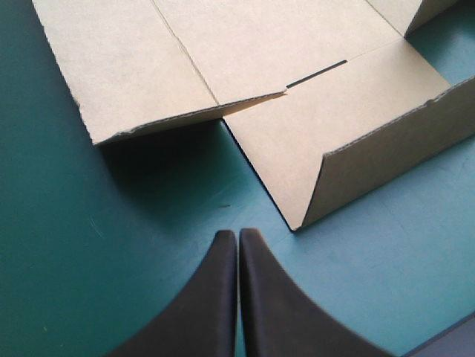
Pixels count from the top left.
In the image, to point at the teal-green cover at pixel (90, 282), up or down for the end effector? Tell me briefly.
The answer is down.

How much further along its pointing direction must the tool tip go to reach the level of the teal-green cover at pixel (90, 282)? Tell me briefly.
Approximately 0.089 m.

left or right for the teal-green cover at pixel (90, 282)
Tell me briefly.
From what I can see, left.

